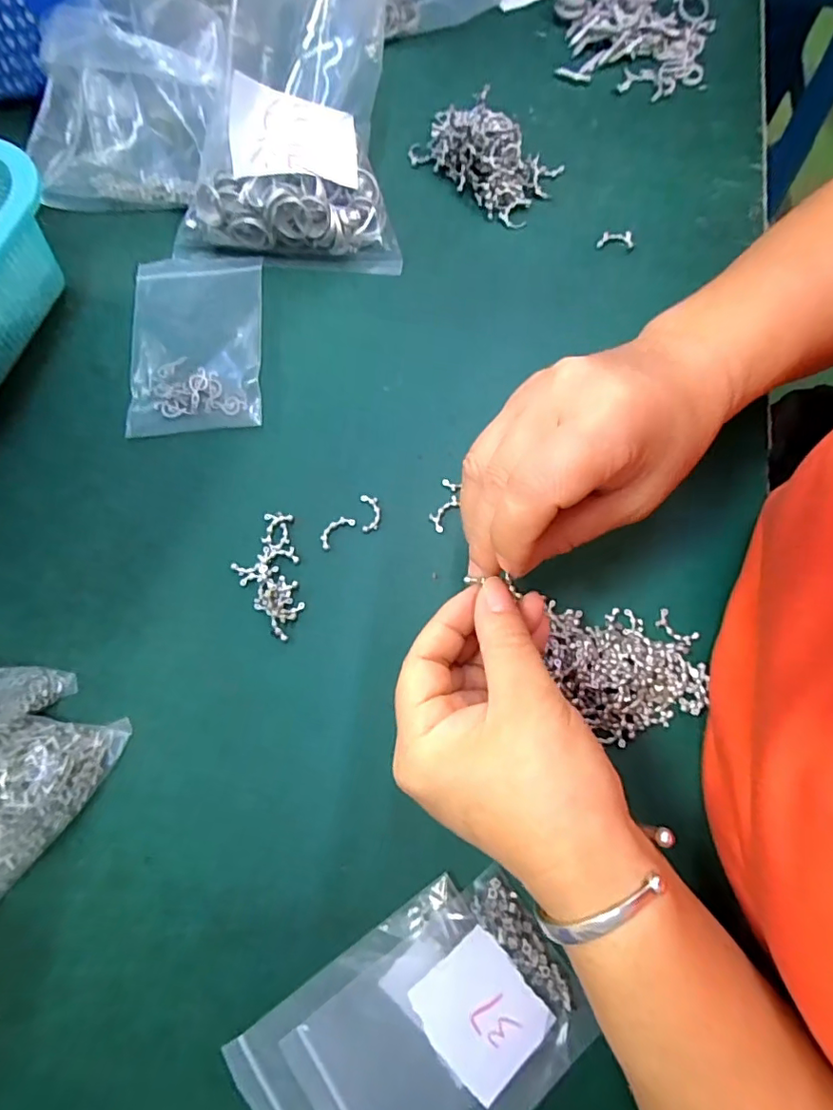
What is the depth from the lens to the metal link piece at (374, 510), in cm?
30.0
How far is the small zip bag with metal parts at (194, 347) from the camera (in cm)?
32.9
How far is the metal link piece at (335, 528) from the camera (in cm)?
29.9
